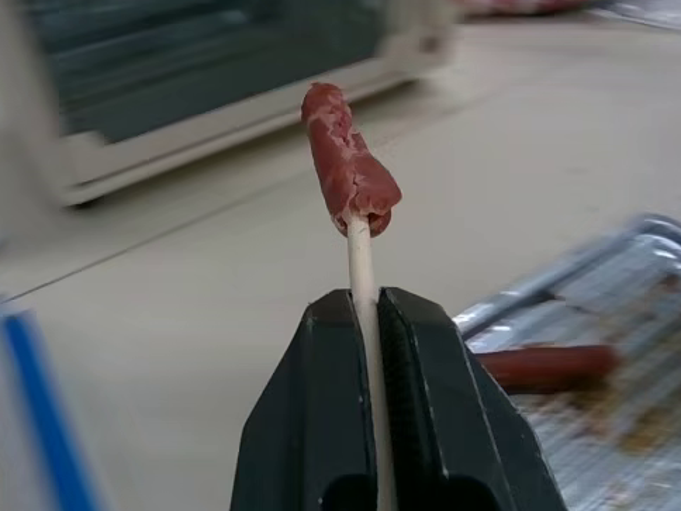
Camera distance of point (x=569, y=327)?

Approximately 26.3 cm.

Is it more than 4.5 cm from the camera to the wooden skewer at pixel (x=360, y=251)? Write 1 for yes and 0 for no.

1

Which is at less depth: point (x=13, y=335) or point (x=652, y=414)?

Point (x=652, y=414).

What's the z-distance of point (x=10, y=64) from the camera?

Approximately 27.7 cm.

